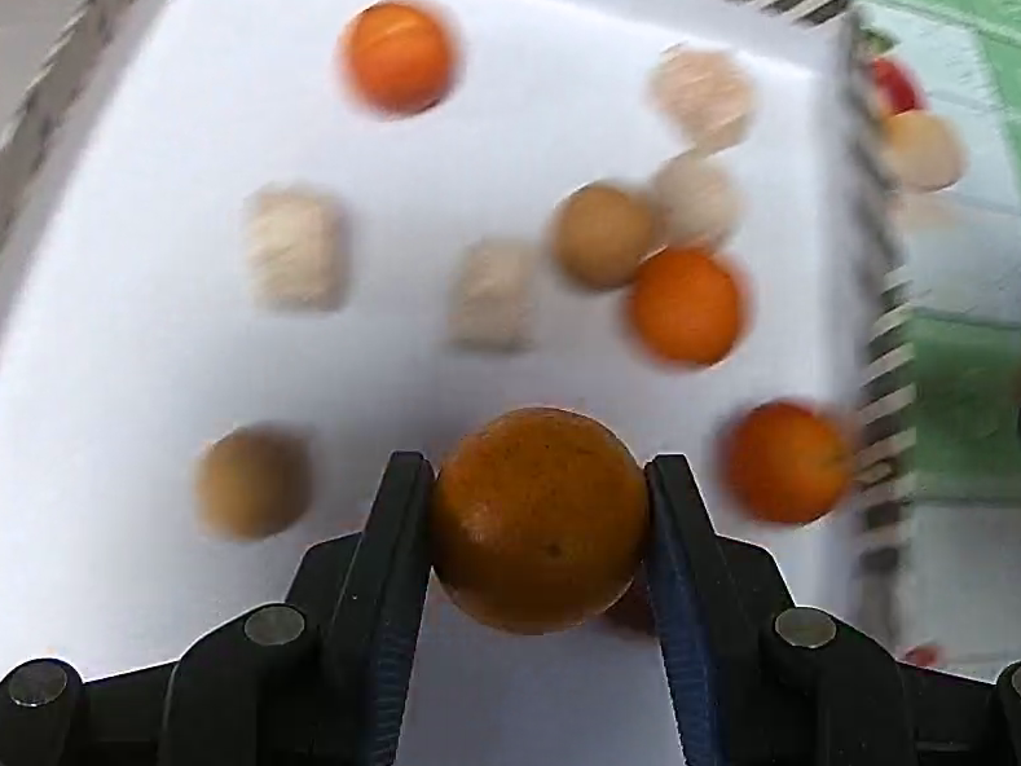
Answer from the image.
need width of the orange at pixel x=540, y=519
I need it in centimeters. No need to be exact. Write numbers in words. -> Three centimetres.
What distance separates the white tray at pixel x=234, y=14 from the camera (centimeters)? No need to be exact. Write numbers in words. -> Twenty-three centimetres.
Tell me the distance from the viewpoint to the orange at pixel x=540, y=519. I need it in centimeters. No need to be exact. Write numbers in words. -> Ten centimetres.
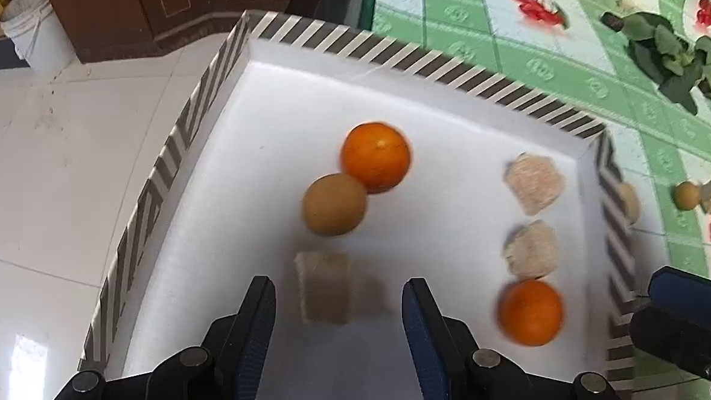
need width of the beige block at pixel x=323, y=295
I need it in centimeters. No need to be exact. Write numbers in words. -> Two centimetres.
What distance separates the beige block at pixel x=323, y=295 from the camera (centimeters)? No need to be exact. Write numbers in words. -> Thirteen centimetres.
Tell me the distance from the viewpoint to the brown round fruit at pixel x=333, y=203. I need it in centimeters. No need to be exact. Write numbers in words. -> Fifteen centimetres.
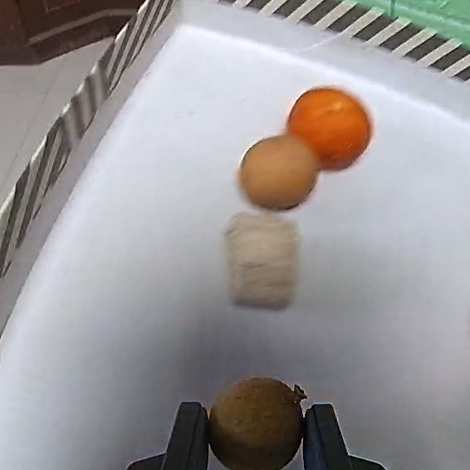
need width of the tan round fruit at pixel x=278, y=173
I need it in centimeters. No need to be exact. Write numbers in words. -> Three centimetres.
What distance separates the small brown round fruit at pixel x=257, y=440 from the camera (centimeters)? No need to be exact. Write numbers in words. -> Eleven centimetres.
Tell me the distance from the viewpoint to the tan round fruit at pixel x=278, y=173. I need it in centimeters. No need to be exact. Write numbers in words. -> Seventeen centimetres.
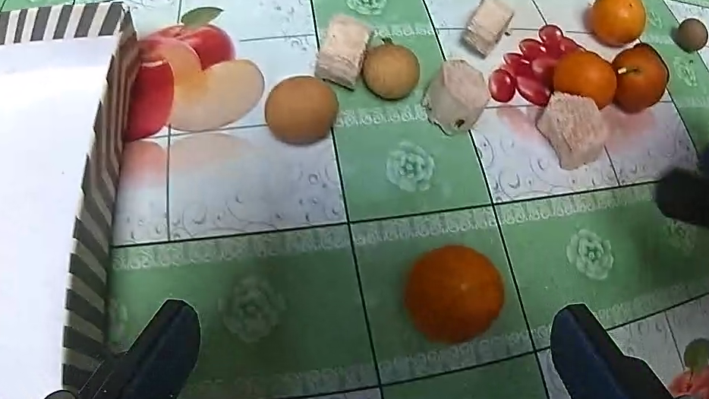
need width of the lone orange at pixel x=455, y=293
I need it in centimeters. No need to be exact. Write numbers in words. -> Three centimetres.
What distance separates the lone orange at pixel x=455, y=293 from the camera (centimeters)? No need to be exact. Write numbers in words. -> Fourteen centimetres.
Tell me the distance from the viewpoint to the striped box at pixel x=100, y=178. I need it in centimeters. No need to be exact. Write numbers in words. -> Fourteen centimetres.
